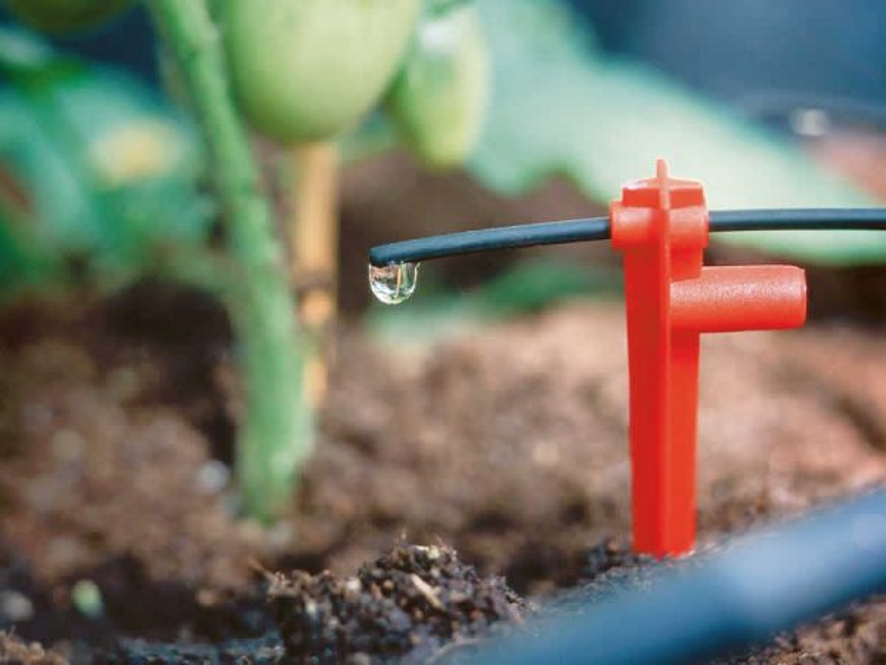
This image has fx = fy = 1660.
What is the distance between the camera and the spot at pixel (x=455, y=516)? (Unit: m) Tell me briefly.
About 0.301 m from the camera.
Determine whether the red plastic drip stake at (x=675, y=342) is located at a distance greater than 0.1 m from the camera.
Yes
How far is the spot at pixel (x=393, y=571) from where the picture was taken? (Unit: m) Tell me briefly.
Somewhere near 0.207 m.
Along the viewing direction, how far away is the spot at pixel (x=318, y=529)? (Unit: m) Tell me briefly.
Its depth is about 0.301 m.
